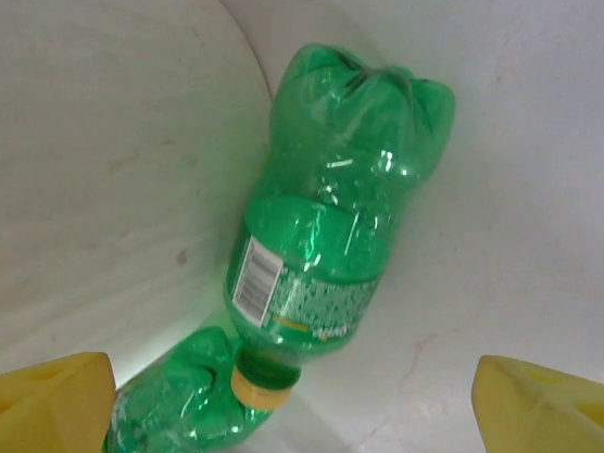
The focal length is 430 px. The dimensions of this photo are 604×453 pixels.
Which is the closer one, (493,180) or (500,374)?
(500,374)

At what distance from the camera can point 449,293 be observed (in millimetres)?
184

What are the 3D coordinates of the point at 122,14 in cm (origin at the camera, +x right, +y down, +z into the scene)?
(-6.1, -7.2, 14.0)

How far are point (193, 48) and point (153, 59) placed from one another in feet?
0.088

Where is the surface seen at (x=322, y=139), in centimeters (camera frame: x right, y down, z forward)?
(0.6, -2.8, 14.0)

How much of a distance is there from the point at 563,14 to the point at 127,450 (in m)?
0.285

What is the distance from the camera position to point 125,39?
13.8cm

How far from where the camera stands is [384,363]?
0.684 feet

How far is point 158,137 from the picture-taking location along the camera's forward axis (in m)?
0.144

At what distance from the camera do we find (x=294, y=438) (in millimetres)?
252

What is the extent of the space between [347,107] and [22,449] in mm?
116

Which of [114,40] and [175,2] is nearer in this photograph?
[114,40]

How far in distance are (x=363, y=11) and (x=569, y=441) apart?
0.532ft

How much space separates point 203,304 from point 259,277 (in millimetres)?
58

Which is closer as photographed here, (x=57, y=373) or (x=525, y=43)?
(x=57, y=373)

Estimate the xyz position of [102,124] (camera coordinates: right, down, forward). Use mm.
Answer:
(-59, -30, 124)

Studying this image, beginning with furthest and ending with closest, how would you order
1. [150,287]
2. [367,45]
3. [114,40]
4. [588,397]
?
[367,45] → [150,287] → [114,40] → [588,397]

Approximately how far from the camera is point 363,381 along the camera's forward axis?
0.218 m

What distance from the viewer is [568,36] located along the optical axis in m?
0.142

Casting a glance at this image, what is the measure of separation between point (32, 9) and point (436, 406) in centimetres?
21.5

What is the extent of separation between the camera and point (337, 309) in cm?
15.7

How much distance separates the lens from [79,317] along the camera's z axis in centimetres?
12.8

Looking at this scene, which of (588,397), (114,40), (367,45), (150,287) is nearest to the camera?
(588,397)
